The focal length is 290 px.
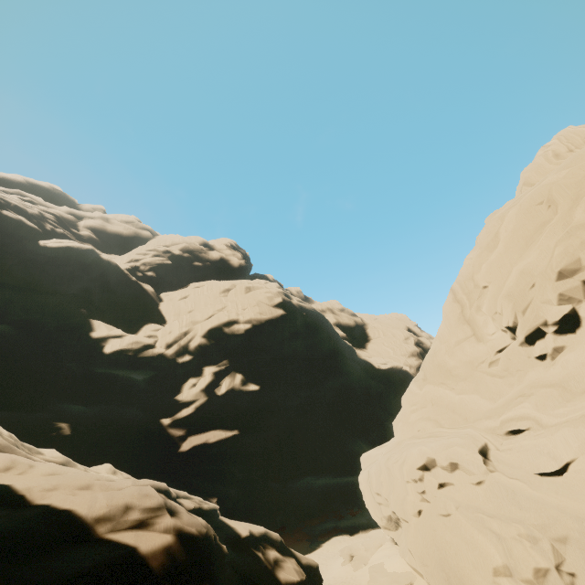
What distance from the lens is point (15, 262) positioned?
43.9 metres

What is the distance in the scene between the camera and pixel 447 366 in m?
21.0

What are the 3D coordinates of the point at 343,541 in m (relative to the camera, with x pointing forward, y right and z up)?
(33.44, 5.80, -28.47)

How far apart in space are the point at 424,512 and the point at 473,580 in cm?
306

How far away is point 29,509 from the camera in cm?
568

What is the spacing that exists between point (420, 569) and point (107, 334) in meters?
42.0

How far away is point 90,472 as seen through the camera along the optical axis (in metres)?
11.3

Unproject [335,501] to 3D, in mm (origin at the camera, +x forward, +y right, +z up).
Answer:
(40844, 6063, -29165)

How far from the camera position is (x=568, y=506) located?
11367 mm

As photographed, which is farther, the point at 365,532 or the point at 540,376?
the point at 365,532

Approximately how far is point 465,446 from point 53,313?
4876cm

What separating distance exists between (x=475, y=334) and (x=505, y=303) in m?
3.52

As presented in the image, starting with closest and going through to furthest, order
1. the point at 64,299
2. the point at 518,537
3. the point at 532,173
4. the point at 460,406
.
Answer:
the point at 518,537 → the point at 460,406 → the point at 532,173 → the point at 64,299

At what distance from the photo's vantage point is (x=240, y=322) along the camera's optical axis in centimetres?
4519

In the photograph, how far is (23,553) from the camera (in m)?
4.95

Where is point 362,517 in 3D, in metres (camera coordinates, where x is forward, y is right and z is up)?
(37.69, 9.01, -29.03)

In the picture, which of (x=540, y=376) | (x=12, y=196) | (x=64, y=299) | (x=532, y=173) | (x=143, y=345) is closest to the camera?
(x=540, y=376)

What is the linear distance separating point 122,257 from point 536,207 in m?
68.0

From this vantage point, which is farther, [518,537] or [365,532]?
[365,532]

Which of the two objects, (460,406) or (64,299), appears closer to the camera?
(460,406)

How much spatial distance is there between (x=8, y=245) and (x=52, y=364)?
2496 centimetres

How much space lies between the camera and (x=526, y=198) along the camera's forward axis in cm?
1950

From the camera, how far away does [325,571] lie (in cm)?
2488
